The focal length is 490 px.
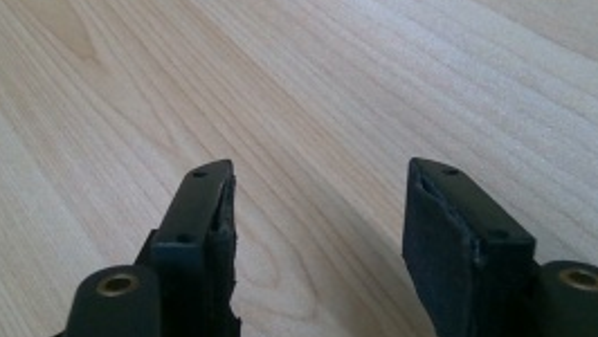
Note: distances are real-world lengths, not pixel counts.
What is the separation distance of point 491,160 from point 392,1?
5.8cm

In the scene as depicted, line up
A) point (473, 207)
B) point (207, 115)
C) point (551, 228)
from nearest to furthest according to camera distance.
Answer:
point (473, 207)
point (551, 228)
point (207, 115)

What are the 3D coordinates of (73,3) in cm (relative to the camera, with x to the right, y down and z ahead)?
(-8.7, -6.4, 18.3)

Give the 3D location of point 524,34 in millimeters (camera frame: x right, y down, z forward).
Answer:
(63, -37, 138)

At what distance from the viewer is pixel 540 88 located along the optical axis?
13.2 centimetres

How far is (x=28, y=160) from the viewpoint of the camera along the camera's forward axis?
166 millimetres

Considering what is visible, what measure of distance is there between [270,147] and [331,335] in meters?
0.06

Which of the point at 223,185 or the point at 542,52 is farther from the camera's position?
the point at 542,52

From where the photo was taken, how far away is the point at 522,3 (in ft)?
0.46

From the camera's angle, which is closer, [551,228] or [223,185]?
[223,185]

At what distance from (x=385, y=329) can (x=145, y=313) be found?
3.06 inches

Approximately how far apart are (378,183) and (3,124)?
0.14 meters

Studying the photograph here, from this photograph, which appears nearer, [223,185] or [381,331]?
[223,185]

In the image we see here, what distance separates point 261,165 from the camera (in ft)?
0.47

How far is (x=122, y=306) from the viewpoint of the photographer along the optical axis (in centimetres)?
6.2

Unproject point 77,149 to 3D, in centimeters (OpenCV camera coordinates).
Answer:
(-7.5, -0.6, 16.2)

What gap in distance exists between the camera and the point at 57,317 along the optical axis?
0.14 meters

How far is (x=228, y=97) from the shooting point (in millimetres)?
154

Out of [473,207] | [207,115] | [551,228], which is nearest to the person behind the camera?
[473,207]

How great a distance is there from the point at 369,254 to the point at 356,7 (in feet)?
0.25

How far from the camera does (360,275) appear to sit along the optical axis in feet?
0.42

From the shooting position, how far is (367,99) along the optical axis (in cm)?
14.3

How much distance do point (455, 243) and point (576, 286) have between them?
17 millimetres
